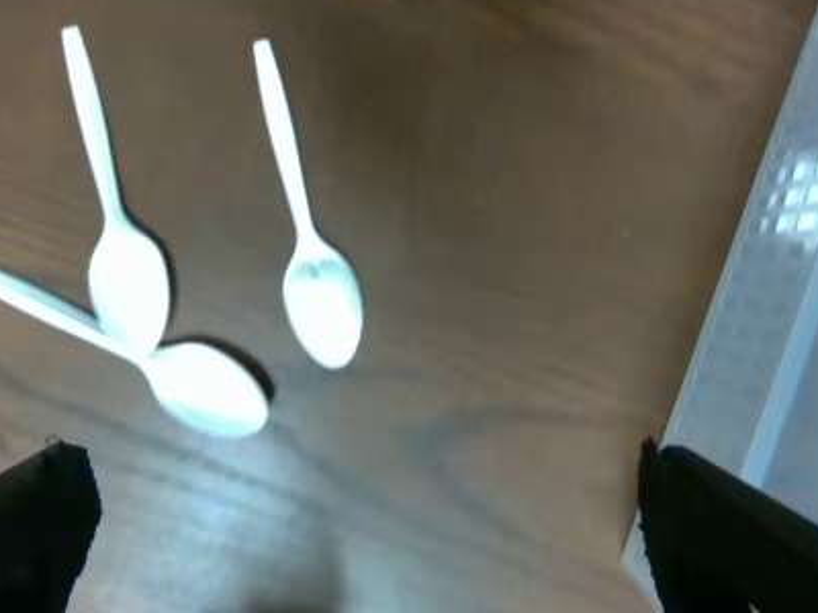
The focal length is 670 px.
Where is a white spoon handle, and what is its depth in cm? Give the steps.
Position in the image: (76, 52)
Endpoints: (69, 26), (115, 219)
Apparent span = √((115 - 69)² + (219 - 26)²) = 198 px
Real span ≈ 10.2 cm
Distance from the camera = focal length · real span / apparent span = 670 · 10.2 / 198 = 34.5 cm
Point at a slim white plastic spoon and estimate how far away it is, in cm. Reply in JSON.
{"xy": [207, 391], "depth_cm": 33.0}
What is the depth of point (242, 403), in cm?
33.2
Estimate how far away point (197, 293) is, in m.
0.337
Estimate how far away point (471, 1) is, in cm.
34.8
